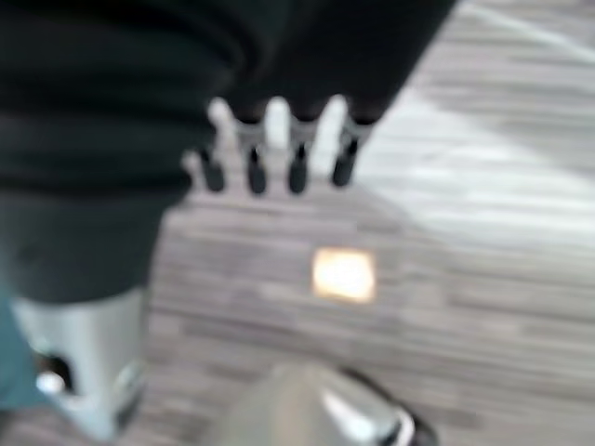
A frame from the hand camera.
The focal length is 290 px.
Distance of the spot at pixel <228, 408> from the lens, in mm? About 546 mm.
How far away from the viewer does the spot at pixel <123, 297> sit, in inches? Approximately 3.0 in.
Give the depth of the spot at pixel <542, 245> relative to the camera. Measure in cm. It's about 53.0 cm away.
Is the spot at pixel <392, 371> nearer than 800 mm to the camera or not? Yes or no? yes
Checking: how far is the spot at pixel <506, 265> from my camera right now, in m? Somewhere near 0.532 m.
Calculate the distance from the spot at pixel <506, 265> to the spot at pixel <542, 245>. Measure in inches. I'd say 2.9 in.
